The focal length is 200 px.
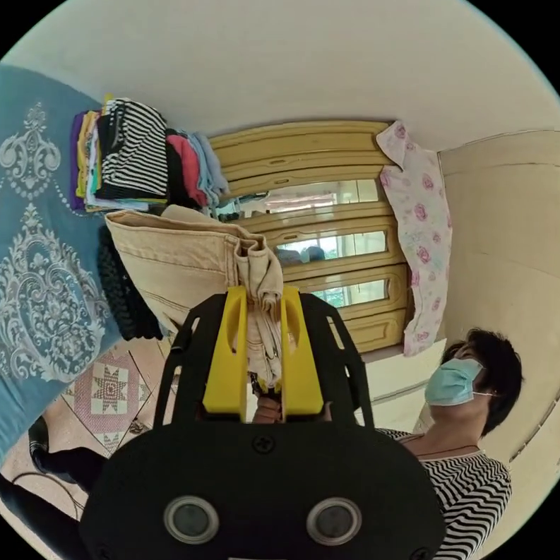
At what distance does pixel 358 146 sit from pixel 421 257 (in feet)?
3.73

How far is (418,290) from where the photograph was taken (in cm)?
163.3

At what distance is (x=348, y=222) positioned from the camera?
1.65m

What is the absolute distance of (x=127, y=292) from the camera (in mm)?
662

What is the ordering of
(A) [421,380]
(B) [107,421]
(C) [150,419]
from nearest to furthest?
(B) [107,421], (C) [150,419], (A) [421,380]

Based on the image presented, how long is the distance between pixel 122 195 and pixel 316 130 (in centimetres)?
153.4

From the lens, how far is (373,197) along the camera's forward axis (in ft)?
5.25

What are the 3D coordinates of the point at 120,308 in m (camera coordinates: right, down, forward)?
(-0.681, 0.110, 0.669)

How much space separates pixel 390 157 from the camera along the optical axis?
4.728 ft

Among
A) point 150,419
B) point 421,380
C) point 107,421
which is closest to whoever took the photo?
point 107,421

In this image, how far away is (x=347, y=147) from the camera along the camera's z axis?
1.45 m

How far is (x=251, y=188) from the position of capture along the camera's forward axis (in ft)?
4.84

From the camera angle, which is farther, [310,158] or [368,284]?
[368,284]

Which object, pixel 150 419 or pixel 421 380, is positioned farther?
pixel 421 380

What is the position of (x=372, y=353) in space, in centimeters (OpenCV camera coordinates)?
(107.4, 81.6, 204.3)

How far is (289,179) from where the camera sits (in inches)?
58.35

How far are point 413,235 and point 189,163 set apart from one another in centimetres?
185.5

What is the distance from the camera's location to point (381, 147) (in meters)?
1.41

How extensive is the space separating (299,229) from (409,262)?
3.470 feet

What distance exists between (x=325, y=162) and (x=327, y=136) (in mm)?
246

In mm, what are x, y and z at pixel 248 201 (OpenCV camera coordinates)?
(-253, -650, 1558)

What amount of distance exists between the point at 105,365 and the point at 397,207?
9.088 feet
